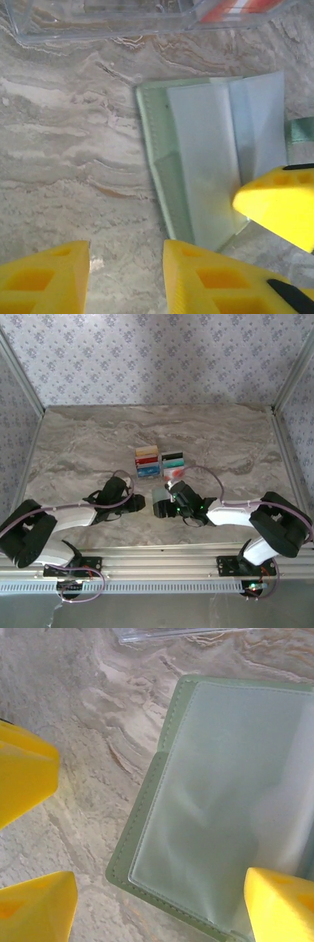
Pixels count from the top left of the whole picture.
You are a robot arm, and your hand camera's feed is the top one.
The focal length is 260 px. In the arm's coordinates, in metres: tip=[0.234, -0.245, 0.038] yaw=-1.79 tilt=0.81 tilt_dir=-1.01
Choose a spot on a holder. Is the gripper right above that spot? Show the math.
Holder: at (205, 164)
Going straight down, the gripper lands at: (91, 240)
Offset right in the image ≈ 0.078 m
Offset up in the image ≈ 0.037 m
Image right, in the arm's axes = (cos(yaw), sin(yaw)) = (cos(-1.79), sin(-1.79)) = (-0.217, -0.976)
Image up, in the arm's axes = (-sin(yaw), cos(yaw)) = (0.976, -0.217)
Move = offset right × image right + offset up × image up = 0.078 × (-0.217, -0.976) + 0.037 × (0.976, -0.217) = (0.019, -0.084) m
Goal = tip + move = (0.234, -0.245) + (0.019, -0.084) = (0.253, -0.329) m
Length of the move = √(0.019² + (-0.084)²) = 0.086 m
Lined up (within 0.02 m)? 0.086 ≥ 0.02, so no
